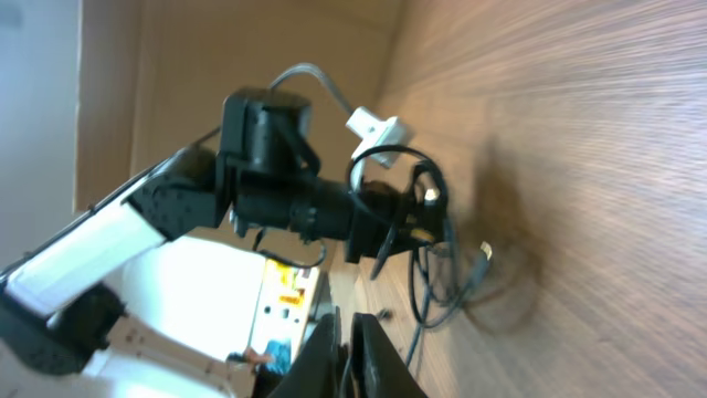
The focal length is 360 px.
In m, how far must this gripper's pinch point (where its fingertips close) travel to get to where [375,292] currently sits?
0.474

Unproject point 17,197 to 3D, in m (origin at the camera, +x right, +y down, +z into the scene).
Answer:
(-2.049, -0.004, 2.184)

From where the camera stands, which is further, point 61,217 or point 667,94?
point 61,217

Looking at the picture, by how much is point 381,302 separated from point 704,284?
1.327 ft

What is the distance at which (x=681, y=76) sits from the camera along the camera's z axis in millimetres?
162

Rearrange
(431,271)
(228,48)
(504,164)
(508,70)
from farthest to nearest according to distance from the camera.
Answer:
(228,48)
(431,271)
(508,70)
(504,164)

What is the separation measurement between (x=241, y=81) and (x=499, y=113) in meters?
0.752

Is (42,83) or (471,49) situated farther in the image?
(42,83)

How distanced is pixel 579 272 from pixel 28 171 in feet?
9.388

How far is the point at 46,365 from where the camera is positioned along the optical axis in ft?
1.238

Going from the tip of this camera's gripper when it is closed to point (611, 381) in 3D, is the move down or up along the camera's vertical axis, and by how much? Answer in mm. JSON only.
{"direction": "down", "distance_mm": 49}

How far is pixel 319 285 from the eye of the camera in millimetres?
2245

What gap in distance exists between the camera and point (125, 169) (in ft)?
3.149

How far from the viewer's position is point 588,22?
0.743 feet

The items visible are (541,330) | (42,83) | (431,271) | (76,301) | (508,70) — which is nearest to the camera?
(541,330)

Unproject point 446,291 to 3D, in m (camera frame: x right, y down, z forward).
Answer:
(0.090, 0.087, 0.333)

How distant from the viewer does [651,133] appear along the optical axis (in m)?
0.170

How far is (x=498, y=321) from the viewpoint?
250mm

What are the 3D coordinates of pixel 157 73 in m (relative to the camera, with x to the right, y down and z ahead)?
(-0.486, -0.314, 0.897)

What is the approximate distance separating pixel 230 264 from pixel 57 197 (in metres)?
1.137

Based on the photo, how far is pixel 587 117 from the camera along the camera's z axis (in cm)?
21.1

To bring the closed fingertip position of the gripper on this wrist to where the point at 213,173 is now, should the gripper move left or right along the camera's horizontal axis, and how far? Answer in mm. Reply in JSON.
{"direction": "left", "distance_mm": 122}

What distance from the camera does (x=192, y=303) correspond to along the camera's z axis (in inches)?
104.97

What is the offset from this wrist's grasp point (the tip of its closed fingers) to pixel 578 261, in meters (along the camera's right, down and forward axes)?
(0.125, 0.000, 0.100)

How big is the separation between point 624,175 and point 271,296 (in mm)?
2344

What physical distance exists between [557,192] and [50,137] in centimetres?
271.8

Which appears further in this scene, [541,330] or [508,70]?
[508,70]
